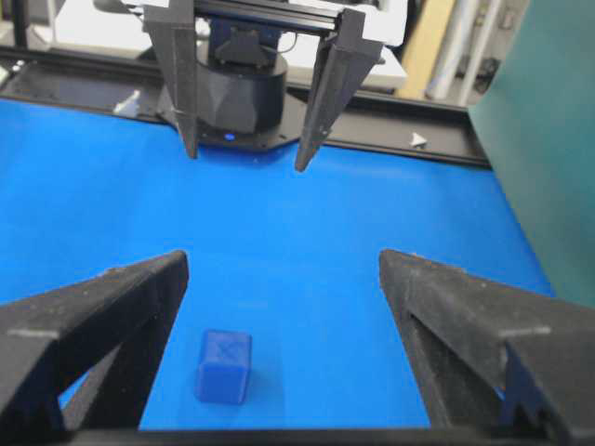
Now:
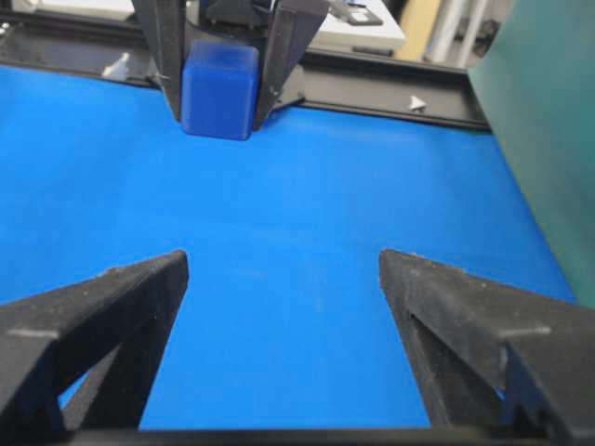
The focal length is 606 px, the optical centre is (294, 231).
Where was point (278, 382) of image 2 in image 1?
[282, 412]
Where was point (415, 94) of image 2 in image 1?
[416, 131]
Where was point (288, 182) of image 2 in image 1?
[293, 216]
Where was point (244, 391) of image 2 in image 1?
[249, 421]
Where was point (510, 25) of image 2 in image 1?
[510, 63]
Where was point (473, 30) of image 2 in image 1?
[474, 67]
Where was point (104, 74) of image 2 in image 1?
[116, 111]
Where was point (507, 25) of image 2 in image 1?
[506, 62]
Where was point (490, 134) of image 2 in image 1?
[490, 171]
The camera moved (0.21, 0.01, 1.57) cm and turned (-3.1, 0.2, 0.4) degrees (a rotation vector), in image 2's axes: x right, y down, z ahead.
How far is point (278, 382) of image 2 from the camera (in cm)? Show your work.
Match in image 1: (282, 412)
Lens distortion: small
With the camera's turn undone = (282, 412) rotated by (3.1, -0.2, -0.4) degrees = (281, 377)
Disparity in y = 377 - 382 = -5 px, too small to triangulate
Depth ≈ 46.0 cm
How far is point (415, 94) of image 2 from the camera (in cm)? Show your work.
Match in image 1: (416, 131)
Lens distortion: small
With the camera's turn undone = (416, 131) rotated by (3.1, -0.2, -0.4) degrees = (414, 96)
Disparity in y = 96 - 94 = 2 px, too small to triangulate
Depth ≈ 85.0 cm
